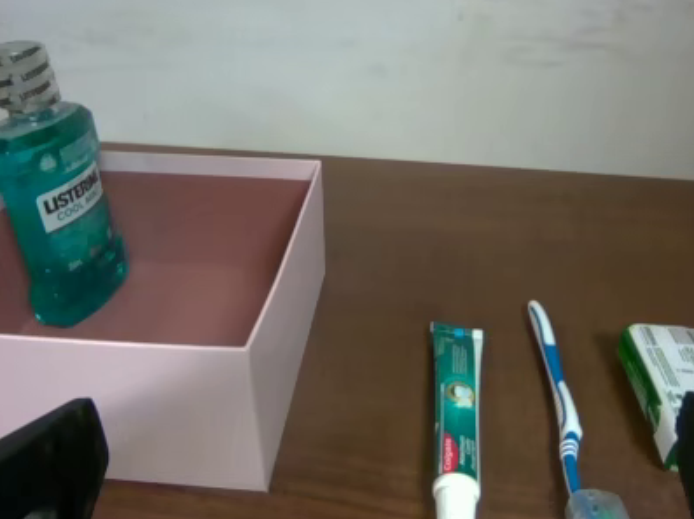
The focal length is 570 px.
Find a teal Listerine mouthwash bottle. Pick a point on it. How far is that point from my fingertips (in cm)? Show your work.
Where the fingertips would meet: at (374, 429), depth ≈ 9.5 cm
Teal Listerine mouthwash bottle: at (37, 151), depth ≈ 31.9 cm
Ahead = object depth - fingertip depth = 31.9 - 9.5 = 22.4 cm
Right of the fingertips ≈ -19.1 cm
Down from the fingertips ≈ -7.5 cm
Straight-line distance = sqrt(ahead^2 + right^2 + down^2) = sqrt(22.4^2 + (-19.1)^2 + (-7.5)^2) = 30.4 cm
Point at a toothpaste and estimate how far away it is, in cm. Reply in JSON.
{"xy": [457, 343], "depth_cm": 34.9}
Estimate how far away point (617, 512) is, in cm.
25.0
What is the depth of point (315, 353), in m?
0.36
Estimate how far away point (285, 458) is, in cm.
29.1
